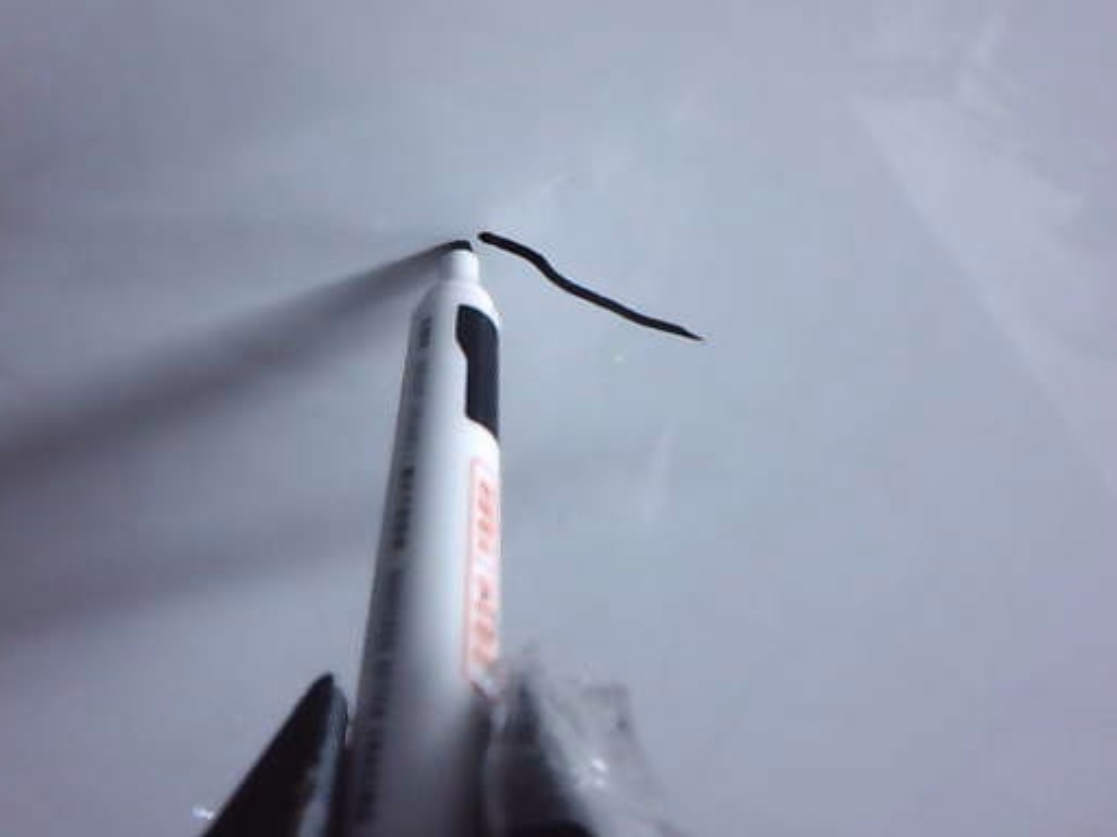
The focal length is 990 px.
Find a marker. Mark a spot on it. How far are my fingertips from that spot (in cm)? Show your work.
Where the fingertips would meet: at (424, 696), depth ≈ 9.6 cm
Marker: at (420, 728), depth ≈ 8.5 cm
Ahead = object depth - fingertip depth = 8.5 - 9.6 = -1.1 cm
Right of the fingertips ≈ 0.1 cm
Down from the fingertips ≈ -0.2 cm
Straight-line distance = √(ahead² + right² + down²) = √((-1.1)² + 0.1² + (-0.2)²) = 1.1 cm
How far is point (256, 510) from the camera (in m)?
0.22
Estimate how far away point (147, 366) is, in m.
0.21
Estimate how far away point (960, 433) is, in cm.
18.5
